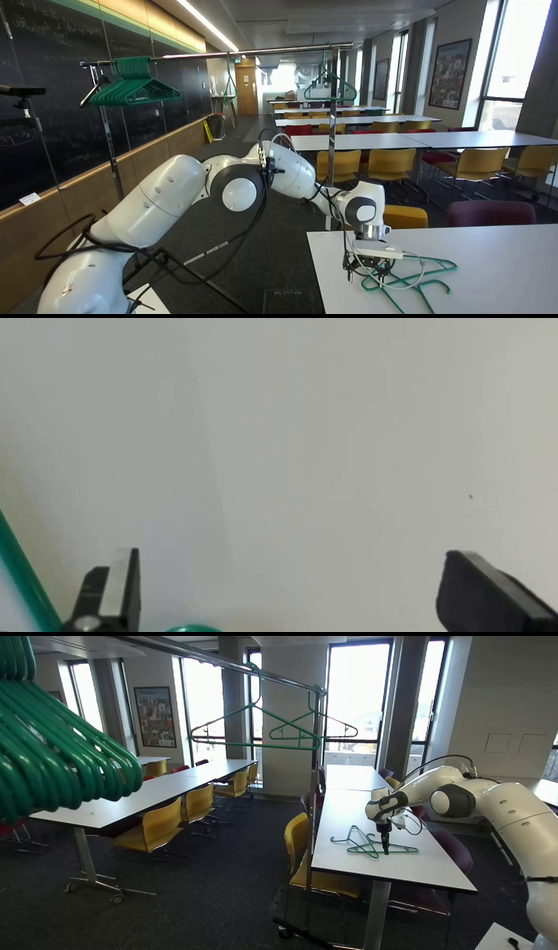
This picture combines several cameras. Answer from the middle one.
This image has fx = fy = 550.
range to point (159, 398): 8.4in
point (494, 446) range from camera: 9.5in
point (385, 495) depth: 9.2in
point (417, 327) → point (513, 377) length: 1.7in
